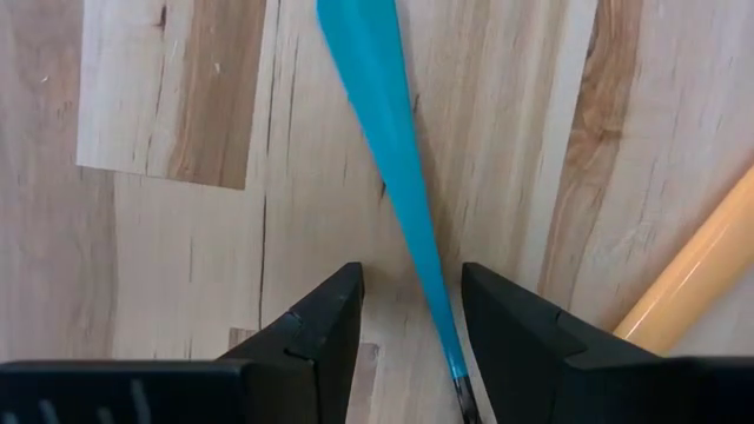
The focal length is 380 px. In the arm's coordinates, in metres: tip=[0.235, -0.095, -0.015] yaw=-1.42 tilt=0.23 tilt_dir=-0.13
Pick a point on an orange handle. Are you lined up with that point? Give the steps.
Orange handle: pixel (695, 271)
Where the gripper would land: (414, 281)
Error right in the image ≈ 0.080 m
Error up in the image ≈ 0.003 m
Image right, in the arm's axes = (cos(yaw), sin(yaw)) = (cos(-1.42), sin(-1.42)) = (0.150, -0.989)
Image up, in the arm's axes = (-sin(yaw), cos(yaw)) = (0.989, 0.150)
Move = error right × image right + error up × image up = 0.080 × (0.150, -0.989) + 0.003 × (0.989, 0.150) = (0.015, -0.079) m
New position = tip + move = (0.235, -0.095) + (0.015, -0.079) = (0.250, -0.174) m
Length of the move = √(0.015² + (-0.079)²) = 0.080 m
Lined up (within 0.02 m)? 0.080 ≥ 0.02, so no
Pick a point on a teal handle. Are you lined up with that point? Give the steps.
Teal handle: pixel (383, 130)
Where the gripper would land: (414, 281)
Error right in the image ≈ -0.010 m
Error up in the image ≈ 0.042 m
Image right, in the arm's axes = (cos(yaw), sin(yaw)) = (cos(-1.42), sin(-1.42)) = (0.150, -0.989)
Image up, in the arm's axes = (-sin(yaw), cos(yaw)) = (0.989, 0.150)
Move = error right × image right + error up × image up = -0.010 × (0.150, -0.989) + 0.042 × (0.989, 0.150) = (0.040, 0.016) m
New position = tip + move = (0.235, -0.095) + (0.040, 0.016) = (0.275, -0.079) m
Length of the move = √(0.040² + 0.016²) = 0.043 m
Lined up (within 0.02 m)? 0.043 ≥ 0.02, so no
